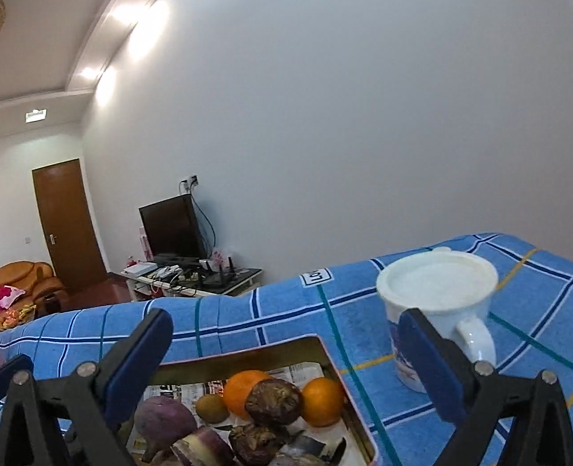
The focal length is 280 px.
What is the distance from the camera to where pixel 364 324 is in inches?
10.58

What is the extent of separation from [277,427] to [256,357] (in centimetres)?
8.7

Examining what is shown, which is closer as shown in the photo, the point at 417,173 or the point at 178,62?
the point at 417,173

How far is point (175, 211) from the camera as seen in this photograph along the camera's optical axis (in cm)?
179.0

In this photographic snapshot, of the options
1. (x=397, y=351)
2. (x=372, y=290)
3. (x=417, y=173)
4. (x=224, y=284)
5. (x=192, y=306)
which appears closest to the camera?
(x=397, y=351)

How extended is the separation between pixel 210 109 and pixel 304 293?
155.0 cm

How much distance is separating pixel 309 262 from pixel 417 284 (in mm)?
1231

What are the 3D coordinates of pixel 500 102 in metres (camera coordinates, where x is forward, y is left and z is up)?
(0.677, -0.781, 0.473)

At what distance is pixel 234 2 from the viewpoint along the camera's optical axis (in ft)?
3.851

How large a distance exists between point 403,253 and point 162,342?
0.315 metres

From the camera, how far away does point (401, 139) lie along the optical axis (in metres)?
0.966

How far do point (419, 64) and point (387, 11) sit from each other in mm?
282

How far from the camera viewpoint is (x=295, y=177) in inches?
51.73

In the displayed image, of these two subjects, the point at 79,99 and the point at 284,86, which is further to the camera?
the point at 79,99

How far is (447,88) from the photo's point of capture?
0.791 m

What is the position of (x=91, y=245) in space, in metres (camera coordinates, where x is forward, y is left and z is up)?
(3.610, 3.159, -0.206)

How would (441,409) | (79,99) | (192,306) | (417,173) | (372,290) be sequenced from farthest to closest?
(79,99) > (417,173) > (192,306) > (372,290) > (441,409)

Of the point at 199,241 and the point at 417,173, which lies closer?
the point at 417,173

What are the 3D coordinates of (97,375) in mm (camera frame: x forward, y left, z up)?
(60, 57, -43)

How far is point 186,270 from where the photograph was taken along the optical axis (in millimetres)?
1765

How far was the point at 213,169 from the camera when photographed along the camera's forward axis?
1.640 metres

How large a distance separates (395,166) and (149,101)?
6.568ft

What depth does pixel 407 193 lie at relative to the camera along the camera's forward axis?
3.354ft
